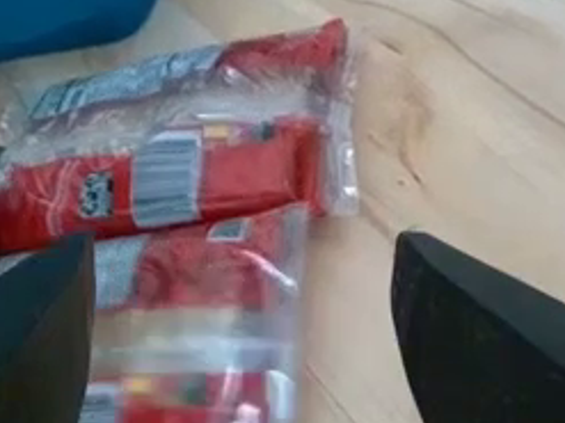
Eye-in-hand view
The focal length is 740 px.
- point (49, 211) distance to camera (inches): 11.5
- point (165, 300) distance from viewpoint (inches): 9.5
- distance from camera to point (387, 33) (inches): 12.6
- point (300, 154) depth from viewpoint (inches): 10.4
